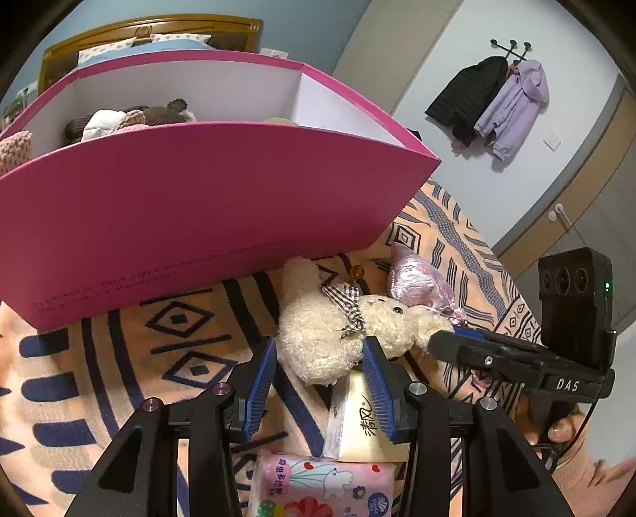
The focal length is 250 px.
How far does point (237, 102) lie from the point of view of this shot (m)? 0.24
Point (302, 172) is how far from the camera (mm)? 103
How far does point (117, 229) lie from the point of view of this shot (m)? 0.07
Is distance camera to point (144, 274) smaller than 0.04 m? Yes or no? no
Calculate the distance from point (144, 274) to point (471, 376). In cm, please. 27
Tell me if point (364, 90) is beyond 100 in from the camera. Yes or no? no
